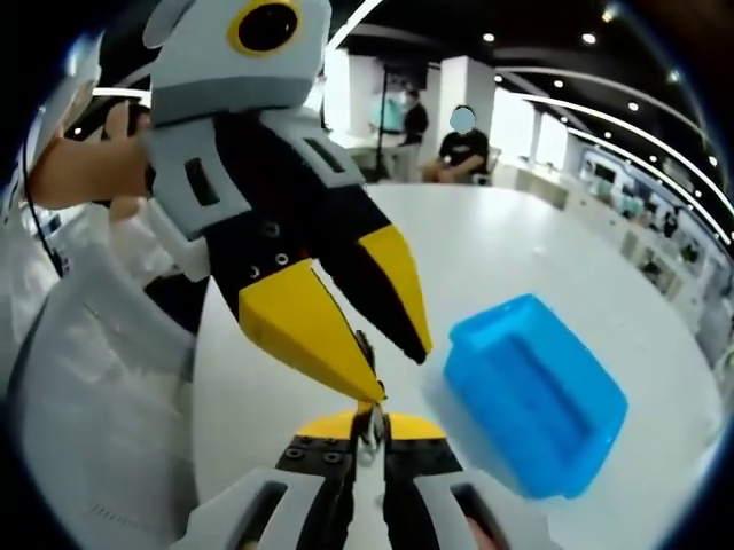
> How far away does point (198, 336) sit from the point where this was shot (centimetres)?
Approximately 21.9 centimetres.
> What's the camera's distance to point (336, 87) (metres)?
Approximately 2.801 metres.
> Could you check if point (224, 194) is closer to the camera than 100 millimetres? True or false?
True.
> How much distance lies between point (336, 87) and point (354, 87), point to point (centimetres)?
Approximately 30.3 centimetres.
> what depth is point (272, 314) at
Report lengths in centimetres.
Approximately 6.3 centimetres.
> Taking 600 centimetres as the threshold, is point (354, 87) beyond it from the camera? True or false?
False.
